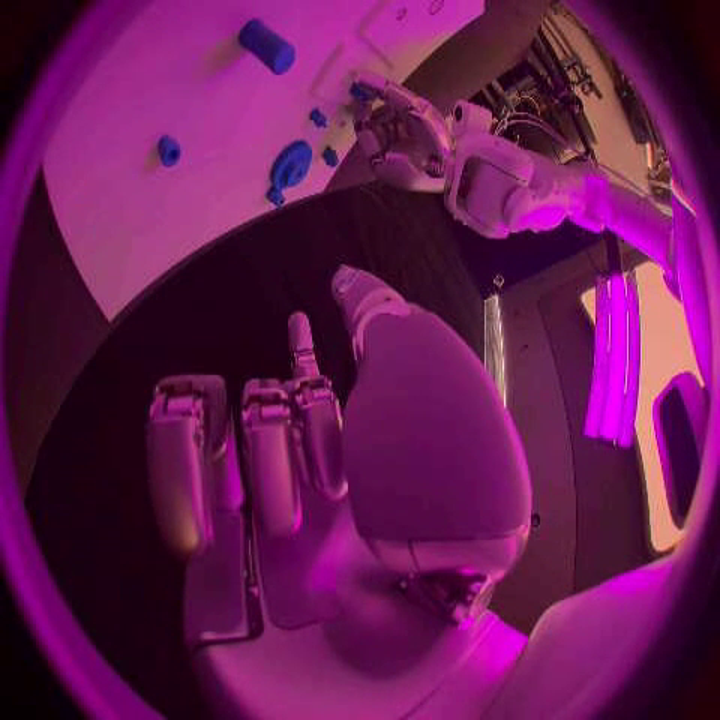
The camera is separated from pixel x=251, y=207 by 0.22 m.
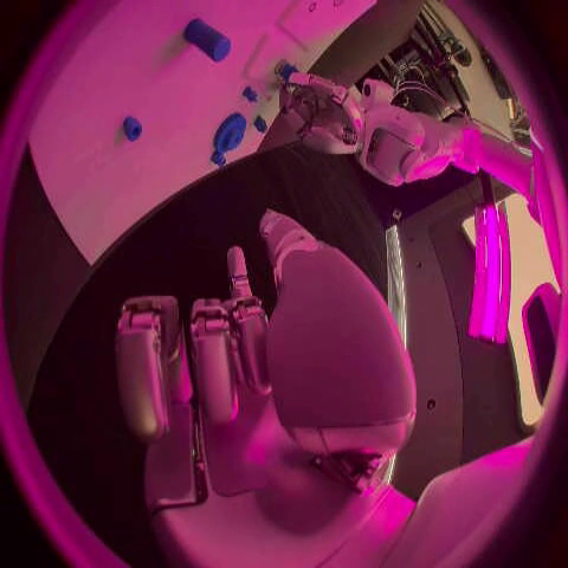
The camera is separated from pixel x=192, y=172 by 0.21 m.
